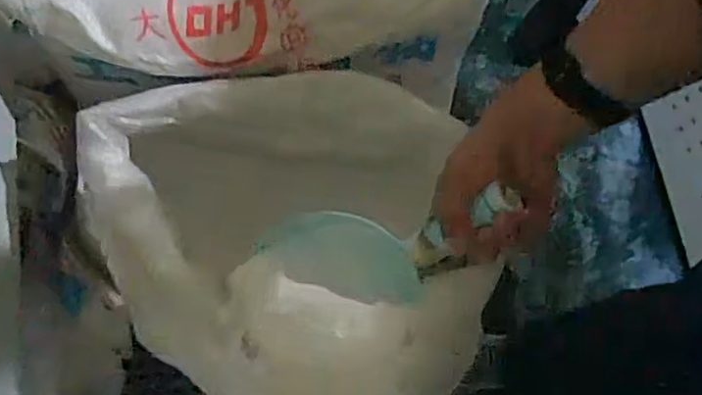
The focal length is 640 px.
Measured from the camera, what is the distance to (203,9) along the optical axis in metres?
0.614

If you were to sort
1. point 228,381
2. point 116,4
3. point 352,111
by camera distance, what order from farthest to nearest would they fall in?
point 352,111, point 116,4, point 228,381

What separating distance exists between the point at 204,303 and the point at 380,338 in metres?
0.162

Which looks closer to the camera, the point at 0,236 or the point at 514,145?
the point at 514,145

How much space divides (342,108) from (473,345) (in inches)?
11.24

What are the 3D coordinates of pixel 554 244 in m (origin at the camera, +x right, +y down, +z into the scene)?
(0.157, 0.036, 0.503)

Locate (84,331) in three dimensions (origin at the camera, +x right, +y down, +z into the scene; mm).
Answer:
(-349, 176, 846)

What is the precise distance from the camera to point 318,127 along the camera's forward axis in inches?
27.13

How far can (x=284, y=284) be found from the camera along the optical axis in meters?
0.563

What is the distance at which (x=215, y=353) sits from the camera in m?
0.542

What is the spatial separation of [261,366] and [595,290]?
0.267 meters

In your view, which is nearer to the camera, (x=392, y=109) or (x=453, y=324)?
(x=453, y=324)

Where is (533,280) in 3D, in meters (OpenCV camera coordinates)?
(0.142, 0.064, 0.507)

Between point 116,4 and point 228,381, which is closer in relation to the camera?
point 228,381

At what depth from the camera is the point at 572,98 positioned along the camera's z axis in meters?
0.470

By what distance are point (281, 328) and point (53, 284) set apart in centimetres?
44.3

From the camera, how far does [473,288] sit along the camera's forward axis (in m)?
0.509

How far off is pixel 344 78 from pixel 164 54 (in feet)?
0.589

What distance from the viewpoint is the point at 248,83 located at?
62.2 centimetres

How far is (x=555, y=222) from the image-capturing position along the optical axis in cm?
50.2

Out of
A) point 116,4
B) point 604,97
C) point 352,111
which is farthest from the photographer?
point 352,111

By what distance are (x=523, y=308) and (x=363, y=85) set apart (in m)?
0.278

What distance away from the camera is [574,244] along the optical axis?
500 mm
